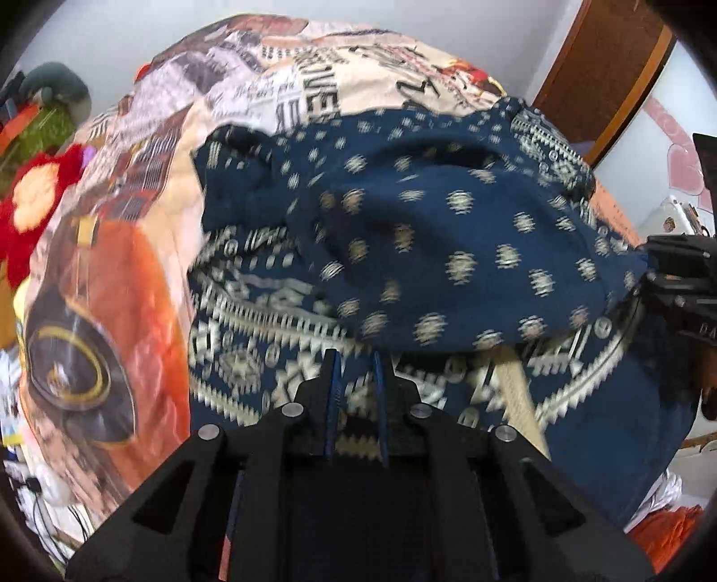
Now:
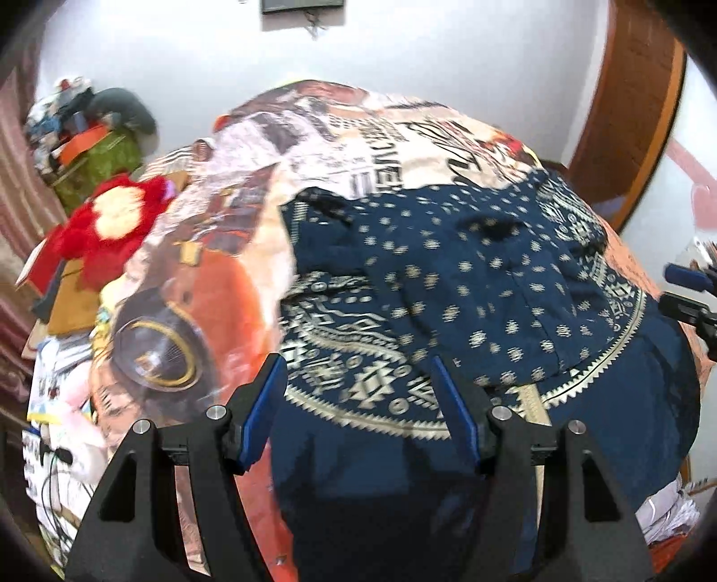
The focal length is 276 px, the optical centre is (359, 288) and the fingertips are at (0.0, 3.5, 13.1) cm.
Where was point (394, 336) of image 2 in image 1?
[325, 310]
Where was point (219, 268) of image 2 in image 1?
[117, 242]
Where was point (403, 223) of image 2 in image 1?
[337, 155]
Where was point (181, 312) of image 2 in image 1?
[80, 308]
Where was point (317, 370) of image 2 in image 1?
[232, 363]
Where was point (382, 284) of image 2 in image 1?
[307, 237]
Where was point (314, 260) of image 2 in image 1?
[227, 213]
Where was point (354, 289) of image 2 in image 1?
[273, 247]
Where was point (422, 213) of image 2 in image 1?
[362, 143]
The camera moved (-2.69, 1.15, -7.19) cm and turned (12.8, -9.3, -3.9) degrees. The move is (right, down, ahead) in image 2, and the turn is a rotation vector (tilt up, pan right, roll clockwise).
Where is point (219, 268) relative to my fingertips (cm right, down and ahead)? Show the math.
Same point in image 1: (117, 242)
Lens distortion: too large to triangulate
Depth by eye ≈ 29.1 cm
Right of the camera ≈ -16.3 cm
Down from the camera ≈ -2.3 cm
Offset = (right, down, depth) - fingertips = (-16.3, -2.3, 29.1) - (0.0, 3.5, 13.1) = (-16.3, -5.8, 16.0) cm
Between the fingers? no
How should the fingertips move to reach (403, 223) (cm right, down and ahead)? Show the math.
Same point in image 1: (337, 155)
Lens distortion: too large to triangulate
Depth by eye ≈ 30.8 cm
Right of the camera ≈ 5.1 cm
Down from the camera ≈ -7.5 cm
Offset = (right, down, depth) - fingertips = (5.1, -7.5, 30.8) - (0.0, 3.5, 13.1) = (5.1, -11.0, 17.7) cm
Between the fingers? no
